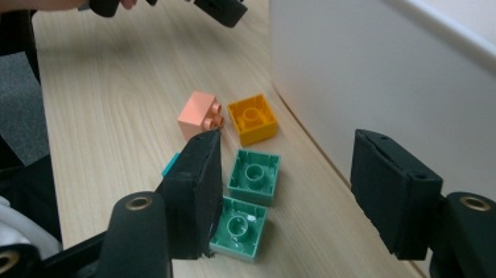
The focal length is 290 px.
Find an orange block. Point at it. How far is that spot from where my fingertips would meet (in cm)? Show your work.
Where the fingertips would meet: pixel (284, 148), depth: about 11.2 cm
Orange block: pixel (199, 119), depth: about 21.7 cm
Ahead = object depth - fingertip depth = 21.7 - 11.2 = 10.5 cm
Right of the fingertips: about -5.6 cm
Down from the fingertips: about -1.6 cm
Total distance = sqrt(ahead^2 + right^2 + down^2) = sqrt(10.5^2 + (-5.6)^2 + (-1.6)^2) = 12.0 cm
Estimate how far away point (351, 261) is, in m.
0.186
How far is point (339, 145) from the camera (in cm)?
19.3
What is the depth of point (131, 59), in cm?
30.3
